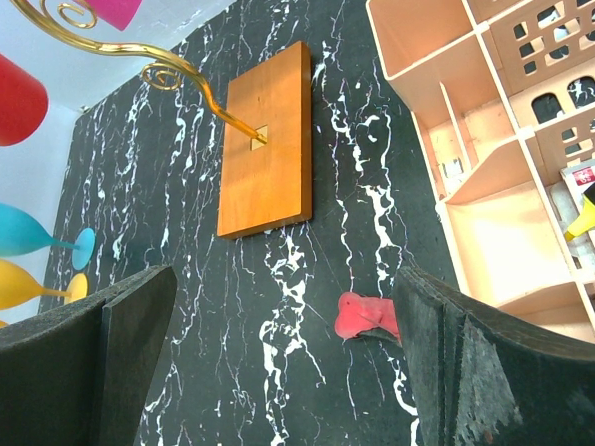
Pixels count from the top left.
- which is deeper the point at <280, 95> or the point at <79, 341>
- the point at <280, 95>
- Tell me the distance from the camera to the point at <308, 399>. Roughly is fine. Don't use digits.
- thirty-four centimetres
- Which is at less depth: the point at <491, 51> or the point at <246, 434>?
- the point at <491, 51>
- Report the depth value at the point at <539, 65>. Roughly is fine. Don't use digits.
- twenty-seven centimetres
